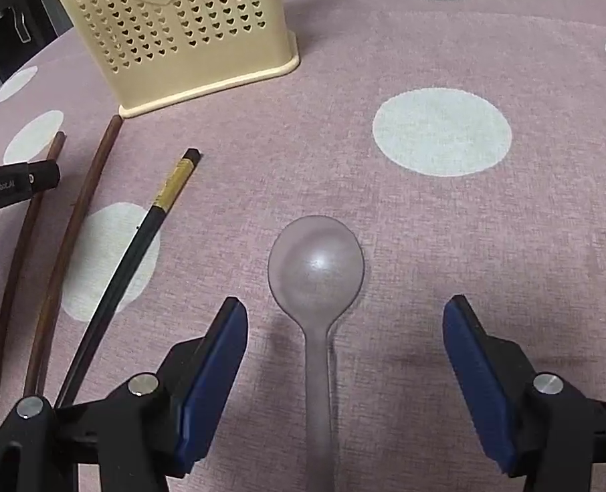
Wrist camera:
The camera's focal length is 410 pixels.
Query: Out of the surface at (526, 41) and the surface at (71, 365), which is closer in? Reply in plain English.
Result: Closer: the surface at (71, 365)
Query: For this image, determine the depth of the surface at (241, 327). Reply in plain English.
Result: Somewhere near 0.117 metres.
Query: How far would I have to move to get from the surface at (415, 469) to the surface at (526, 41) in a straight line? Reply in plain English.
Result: Roughly 0.264 metres in a straight line.
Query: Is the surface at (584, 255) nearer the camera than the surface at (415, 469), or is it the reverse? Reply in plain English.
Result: The surface at (415, 469).
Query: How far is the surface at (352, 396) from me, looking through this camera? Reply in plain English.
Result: The camera is 0.132 metres from the surface at (352, 396).
